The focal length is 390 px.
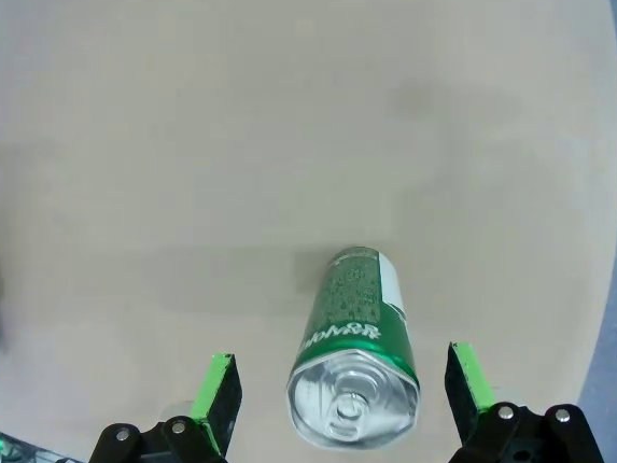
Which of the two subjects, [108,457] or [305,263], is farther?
[305,263]

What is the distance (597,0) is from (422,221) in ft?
0.755

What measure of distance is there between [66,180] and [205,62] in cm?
15.6

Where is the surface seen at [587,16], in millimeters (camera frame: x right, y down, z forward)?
(208, -161, 205)

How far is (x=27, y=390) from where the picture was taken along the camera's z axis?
36.1 centimetres

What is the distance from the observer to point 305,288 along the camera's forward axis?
277 millimetres

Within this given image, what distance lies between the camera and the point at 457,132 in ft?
0.788

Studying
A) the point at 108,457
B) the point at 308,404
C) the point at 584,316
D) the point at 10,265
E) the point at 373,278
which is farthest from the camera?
the point at 10,265

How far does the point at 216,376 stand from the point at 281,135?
178 mm

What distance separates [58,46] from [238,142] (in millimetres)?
192

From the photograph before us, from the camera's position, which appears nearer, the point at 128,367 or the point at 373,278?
the point at 373,278

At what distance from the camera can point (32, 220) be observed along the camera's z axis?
0.300 meters

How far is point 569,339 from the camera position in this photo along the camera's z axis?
0.258m

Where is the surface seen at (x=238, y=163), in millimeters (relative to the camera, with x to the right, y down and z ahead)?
(-48, -47, 264)

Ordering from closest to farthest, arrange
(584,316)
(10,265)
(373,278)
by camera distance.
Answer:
(373,278), (584,316), (10,265)

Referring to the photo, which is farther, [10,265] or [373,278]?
[10,265]

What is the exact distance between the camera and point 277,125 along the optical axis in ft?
0.837

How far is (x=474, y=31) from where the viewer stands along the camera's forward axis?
224 millimetres

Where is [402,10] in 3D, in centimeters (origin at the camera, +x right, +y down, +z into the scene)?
(6.3, -14.7, 22.8)

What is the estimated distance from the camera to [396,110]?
0.243 meters

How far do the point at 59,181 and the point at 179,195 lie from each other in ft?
0.395

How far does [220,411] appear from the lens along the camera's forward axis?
108 mm

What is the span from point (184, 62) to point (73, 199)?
148 mm
